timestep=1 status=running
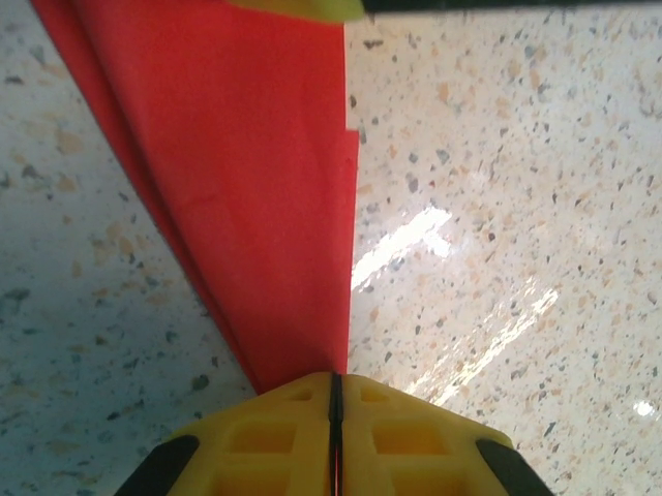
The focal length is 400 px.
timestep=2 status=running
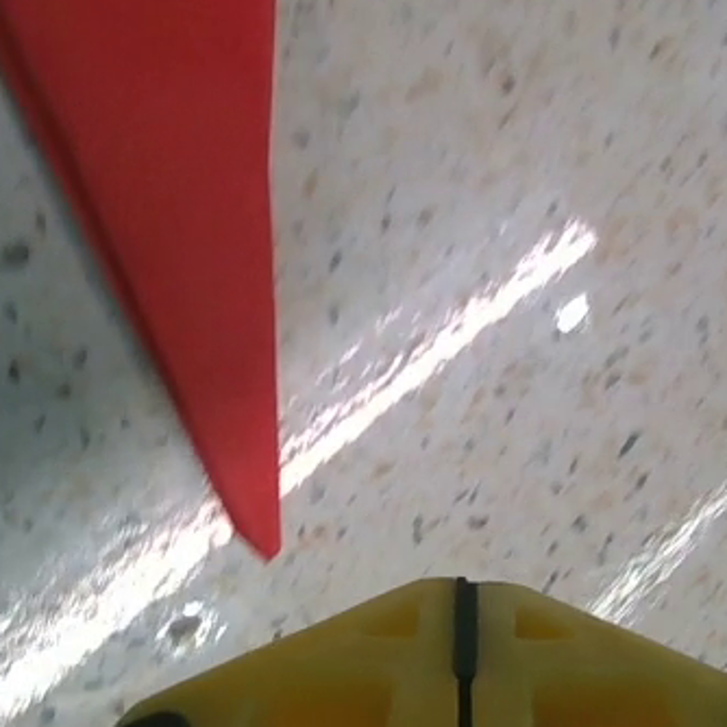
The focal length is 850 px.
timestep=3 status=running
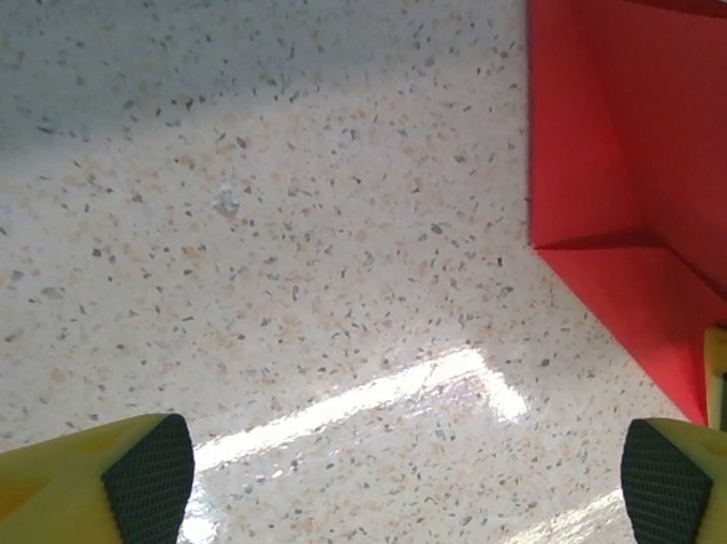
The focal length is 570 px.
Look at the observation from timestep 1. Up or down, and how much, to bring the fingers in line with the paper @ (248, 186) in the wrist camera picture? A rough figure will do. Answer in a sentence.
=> Seen from the wrist camera, the paper @ (248, 186) sits off the gripper axis vertically, at 5 cm up.
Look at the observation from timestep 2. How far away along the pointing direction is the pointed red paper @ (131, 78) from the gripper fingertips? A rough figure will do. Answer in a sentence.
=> Only counting the approach direction, the pointed red paper @ (131, 78) is forward of the fingertip plane by 5 cm.
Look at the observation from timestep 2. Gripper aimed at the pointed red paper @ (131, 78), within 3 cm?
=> No
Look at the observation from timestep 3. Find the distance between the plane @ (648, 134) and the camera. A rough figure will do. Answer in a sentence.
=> The distance from the camera to the plane @ (648, 134) is 20 cm.
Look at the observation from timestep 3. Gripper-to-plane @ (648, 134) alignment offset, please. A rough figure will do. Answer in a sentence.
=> The lateral and vertical move bringing the gripper in line with the plane @ (648, 134) is 9 cm right and 1 cm up.
